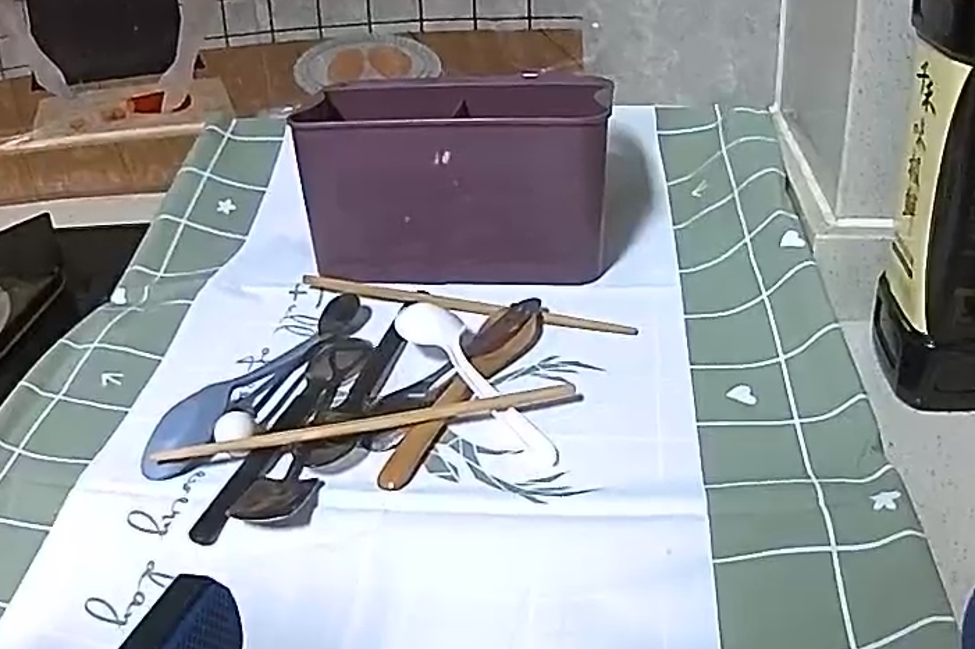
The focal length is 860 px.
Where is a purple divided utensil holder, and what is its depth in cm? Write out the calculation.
Pixel: (455, 179)
Edges: (301, 179), (605, 179)
Apparent size = 605 - 301 = 304 px
Actual size ≈ 17.9 cm
Distance = focal length · actual size / apparent size = 860 · 17.9 / 304 = 50.6 cm
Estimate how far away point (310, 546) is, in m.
0.331
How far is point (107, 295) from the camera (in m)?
0.505
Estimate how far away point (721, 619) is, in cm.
30.2
